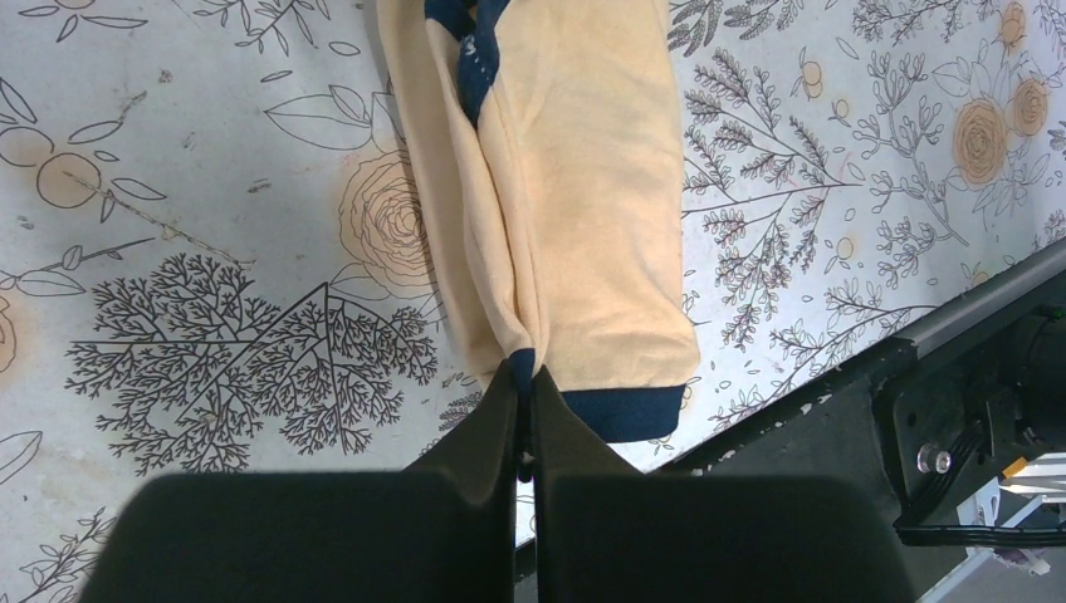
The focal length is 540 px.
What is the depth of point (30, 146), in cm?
11.9
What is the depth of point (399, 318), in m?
0.152
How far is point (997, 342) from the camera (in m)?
0.245
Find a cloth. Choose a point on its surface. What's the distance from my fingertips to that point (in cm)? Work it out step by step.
Where the fingertips would meet: at (527, 375), depth ≈ 14.9 cm
Cloth: at (534, 87), depth ≈ 14.5 cm
Forward = object depth - fingertip depth = 14.5 - 14.9 = -0.4 cm
Right of the fingertips ≈ 0.2 cm
Down from the fingertips ≈ -7.8 cm
Total distance = √(forward² + right² + down²) = √((-0.4)² + 0.2² + (-7.8)²) = 7.8 cm
